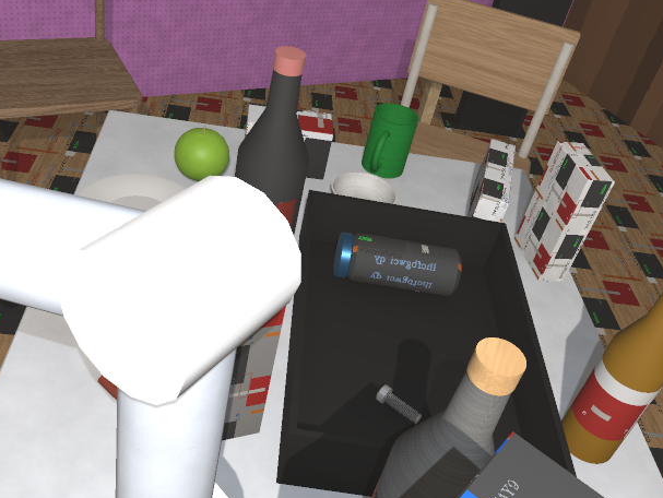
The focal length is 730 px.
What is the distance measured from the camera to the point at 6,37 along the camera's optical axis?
2551 millimetres

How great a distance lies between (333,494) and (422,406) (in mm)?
150

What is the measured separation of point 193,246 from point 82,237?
57 mm

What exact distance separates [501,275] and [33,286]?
0.681m

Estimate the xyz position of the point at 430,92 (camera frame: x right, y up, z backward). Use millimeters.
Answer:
(315, 498, -2313)

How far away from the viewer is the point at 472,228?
37.42 inches

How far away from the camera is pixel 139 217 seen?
31.9 cm

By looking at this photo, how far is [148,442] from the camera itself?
36.9 cm

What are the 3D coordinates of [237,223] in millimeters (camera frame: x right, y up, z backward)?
(-42, 12, -324)

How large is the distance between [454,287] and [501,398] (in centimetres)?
47.3

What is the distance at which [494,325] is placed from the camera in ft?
2.956

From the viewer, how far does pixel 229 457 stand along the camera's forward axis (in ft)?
2.251

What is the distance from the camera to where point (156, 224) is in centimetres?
30.8

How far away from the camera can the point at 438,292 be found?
0.900 metres

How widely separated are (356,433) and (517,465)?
1.672 ft

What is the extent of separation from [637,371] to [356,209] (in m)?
0.391

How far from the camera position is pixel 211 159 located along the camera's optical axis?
981 millimetres

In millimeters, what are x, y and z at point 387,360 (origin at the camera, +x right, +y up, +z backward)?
(63, -126, -819)
